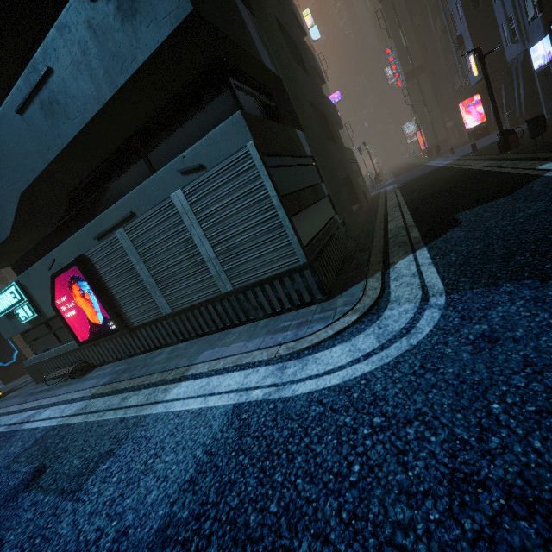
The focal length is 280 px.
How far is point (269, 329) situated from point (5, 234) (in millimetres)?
8292

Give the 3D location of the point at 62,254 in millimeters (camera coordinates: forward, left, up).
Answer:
(7242, 5601, 554)

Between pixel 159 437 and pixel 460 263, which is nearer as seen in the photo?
pixel 159 437

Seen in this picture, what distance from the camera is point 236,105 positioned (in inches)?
220

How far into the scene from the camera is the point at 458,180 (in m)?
10.4

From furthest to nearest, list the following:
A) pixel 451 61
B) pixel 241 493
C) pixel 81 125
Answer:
pixel 451 61 → pixel 81 125 → pixel 241 493

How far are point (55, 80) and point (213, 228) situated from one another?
13.9 ft

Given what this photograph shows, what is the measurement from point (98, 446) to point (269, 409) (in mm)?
2849

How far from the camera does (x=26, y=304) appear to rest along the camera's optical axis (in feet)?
28.1

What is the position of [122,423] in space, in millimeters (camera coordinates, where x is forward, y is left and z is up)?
(4336, 2419, -2310)

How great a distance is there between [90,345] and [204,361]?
17.5 feet

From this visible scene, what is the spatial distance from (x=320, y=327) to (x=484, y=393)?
7.55 ft

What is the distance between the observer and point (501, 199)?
6.05m

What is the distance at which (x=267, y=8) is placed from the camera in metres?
8.98

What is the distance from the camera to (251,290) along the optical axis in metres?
5.51

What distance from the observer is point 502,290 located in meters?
3.10

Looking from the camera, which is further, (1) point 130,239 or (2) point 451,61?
(2) point 451,61

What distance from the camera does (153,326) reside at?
22.8ft

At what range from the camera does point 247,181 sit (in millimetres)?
4715

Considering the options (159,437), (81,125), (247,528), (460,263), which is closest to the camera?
(247,528)

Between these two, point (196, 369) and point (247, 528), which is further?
point (196, 369)

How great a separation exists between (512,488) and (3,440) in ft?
30.3

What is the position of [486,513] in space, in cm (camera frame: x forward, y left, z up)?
(144, -110, -124)
